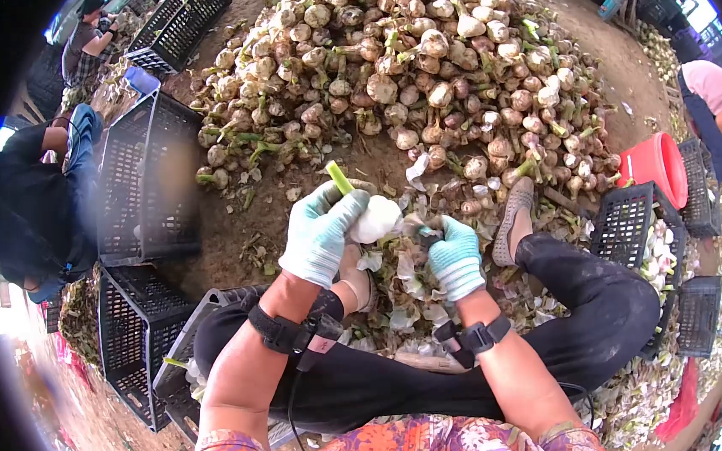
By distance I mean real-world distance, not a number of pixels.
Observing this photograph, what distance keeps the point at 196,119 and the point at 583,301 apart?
1017 millimetres

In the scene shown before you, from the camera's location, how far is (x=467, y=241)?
0.970 feet

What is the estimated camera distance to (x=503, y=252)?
528 mm

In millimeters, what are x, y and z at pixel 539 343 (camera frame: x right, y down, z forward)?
(253, 167, 280)

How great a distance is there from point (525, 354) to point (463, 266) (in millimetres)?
133

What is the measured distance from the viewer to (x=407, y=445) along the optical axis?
188 mm

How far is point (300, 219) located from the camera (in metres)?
0.245

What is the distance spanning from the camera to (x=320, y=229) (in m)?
0.234

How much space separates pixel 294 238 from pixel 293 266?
27mm

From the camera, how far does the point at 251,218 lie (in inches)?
25.16

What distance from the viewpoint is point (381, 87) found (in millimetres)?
495

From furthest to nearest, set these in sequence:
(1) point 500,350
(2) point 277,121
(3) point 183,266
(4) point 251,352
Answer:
(3) point 183,266 → (2) point 277,121 → (1) point 500,350 → (4) point 251,352

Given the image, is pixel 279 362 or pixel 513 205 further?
pixel 513 205

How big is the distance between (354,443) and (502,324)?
0.681ft

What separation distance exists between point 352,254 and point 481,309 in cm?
33.2

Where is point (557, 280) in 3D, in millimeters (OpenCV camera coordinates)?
(352, 96, 366)

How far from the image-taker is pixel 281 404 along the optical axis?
0.266 metres

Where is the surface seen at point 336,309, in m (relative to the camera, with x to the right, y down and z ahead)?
(-0.045, 0.144, 0.438)

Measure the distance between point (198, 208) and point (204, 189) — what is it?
0.059m

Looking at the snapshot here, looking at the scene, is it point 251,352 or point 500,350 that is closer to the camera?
point 251,352

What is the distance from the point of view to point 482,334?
0.255 meters

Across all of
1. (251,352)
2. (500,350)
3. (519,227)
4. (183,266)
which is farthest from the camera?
(183,266)
